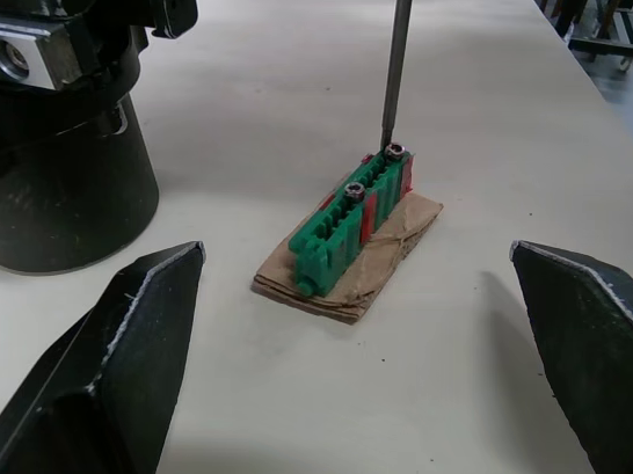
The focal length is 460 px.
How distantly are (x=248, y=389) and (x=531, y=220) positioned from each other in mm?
88

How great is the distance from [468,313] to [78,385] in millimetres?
79

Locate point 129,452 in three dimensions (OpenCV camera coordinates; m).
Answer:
(-0.026, 0.030, 0.065)

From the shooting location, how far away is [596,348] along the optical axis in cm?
7.1

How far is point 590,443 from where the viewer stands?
0.239 feet

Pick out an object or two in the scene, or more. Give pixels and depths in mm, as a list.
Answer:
- small green block (351, 219): 103 mm

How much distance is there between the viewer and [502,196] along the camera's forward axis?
0.434ft

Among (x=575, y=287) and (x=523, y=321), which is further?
(x=523, y=321)

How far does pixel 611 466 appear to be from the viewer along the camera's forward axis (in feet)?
0.221

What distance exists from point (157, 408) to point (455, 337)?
6.1cm

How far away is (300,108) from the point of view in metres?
0.168

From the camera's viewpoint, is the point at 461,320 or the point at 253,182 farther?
the point at 253,182

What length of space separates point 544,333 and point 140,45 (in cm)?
10.7

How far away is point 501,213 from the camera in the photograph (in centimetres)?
12.7

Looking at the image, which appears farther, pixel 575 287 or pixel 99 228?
pixel 99 228

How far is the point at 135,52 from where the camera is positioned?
0.100 m

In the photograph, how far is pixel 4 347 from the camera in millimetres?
97

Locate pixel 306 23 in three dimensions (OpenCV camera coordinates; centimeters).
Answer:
(-0.5, -10.8, 22.8)
